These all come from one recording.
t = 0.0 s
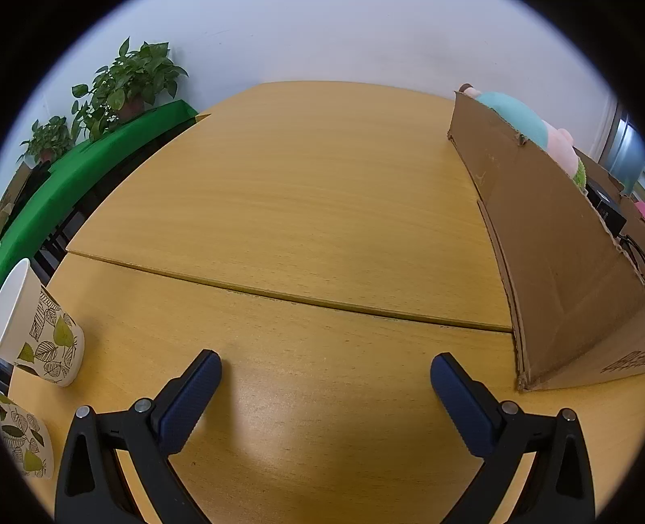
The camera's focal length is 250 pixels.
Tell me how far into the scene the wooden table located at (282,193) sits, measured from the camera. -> 19.3 centimetres, roughly.
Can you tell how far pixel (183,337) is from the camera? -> Pixel (183,337) sits about 11.5 centimetres away.
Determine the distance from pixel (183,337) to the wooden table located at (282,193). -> Approximately 13.0 centimetres.
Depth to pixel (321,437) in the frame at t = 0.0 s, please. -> 8.6 centimetres or so.
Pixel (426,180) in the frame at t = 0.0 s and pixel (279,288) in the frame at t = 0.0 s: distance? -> 17.1 centimetres or so.
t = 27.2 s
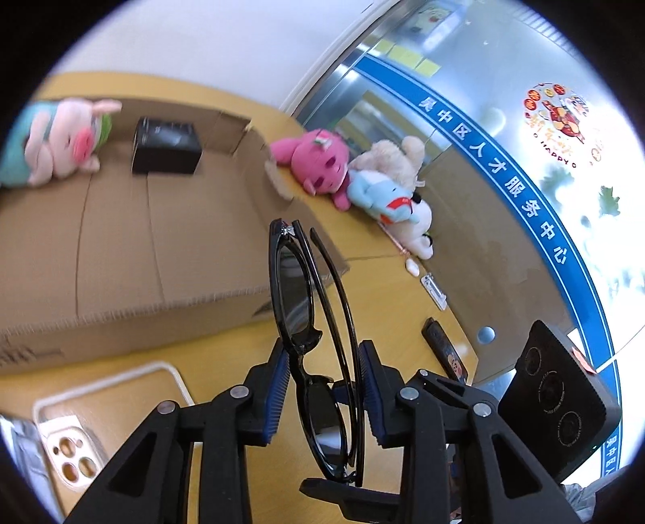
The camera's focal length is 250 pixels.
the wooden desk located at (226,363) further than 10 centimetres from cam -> Yes
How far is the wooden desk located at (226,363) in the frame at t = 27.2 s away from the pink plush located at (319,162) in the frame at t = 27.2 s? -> Estimated: 41.5 centimetres.
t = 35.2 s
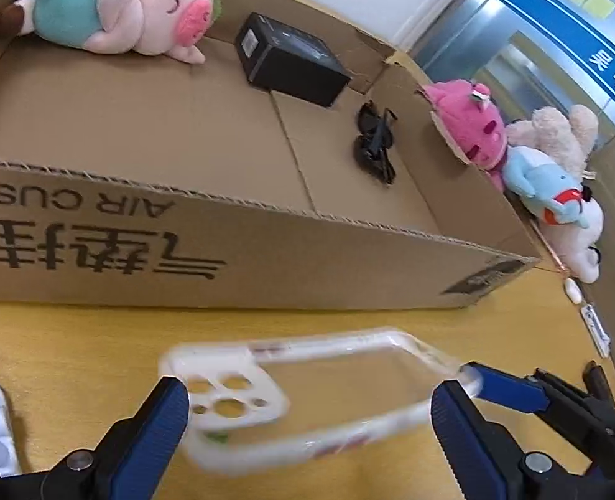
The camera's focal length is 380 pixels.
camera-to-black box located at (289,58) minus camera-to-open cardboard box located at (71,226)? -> About 22.5 centimetres further away.
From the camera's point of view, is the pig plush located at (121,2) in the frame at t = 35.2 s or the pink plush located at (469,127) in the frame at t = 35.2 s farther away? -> The pink plush, by depth.
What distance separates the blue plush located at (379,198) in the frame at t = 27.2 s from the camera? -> It's 53.1 centimetres away.
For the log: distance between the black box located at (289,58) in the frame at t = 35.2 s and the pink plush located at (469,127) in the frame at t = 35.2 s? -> They're about 31.9 centimetres apart.
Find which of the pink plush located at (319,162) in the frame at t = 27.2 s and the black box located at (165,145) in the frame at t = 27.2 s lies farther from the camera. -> The pink plush sits farther back.
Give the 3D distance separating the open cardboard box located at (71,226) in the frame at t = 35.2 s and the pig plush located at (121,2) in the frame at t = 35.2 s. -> Around 21.2 centimetres.
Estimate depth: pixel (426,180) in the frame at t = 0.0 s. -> Close to 21.2 centimetres.
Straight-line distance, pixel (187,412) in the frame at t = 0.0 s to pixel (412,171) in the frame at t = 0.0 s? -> It comes to 24.8 centimetres.
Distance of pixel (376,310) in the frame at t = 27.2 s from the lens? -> Around 42.0 centimetres.
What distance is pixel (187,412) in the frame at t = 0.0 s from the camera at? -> Roughly 6.7 centimetres from the viewpoint.
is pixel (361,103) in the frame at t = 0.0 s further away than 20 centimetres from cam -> Yes
